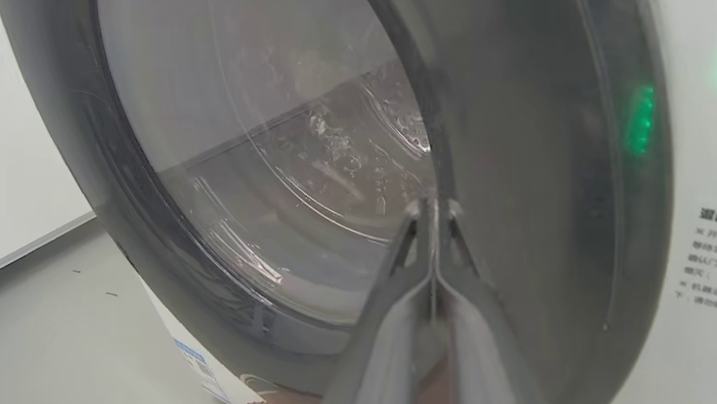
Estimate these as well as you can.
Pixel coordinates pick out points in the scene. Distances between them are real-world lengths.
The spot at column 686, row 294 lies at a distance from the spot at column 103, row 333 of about 87.6 centimetres.
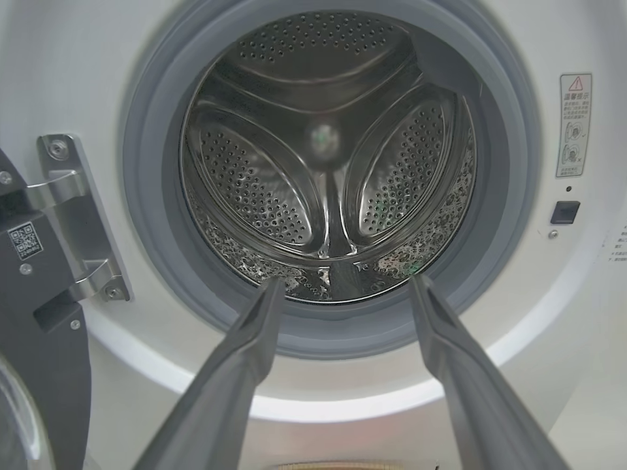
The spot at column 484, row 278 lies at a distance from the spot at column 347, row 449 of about 24.9 centimetres.
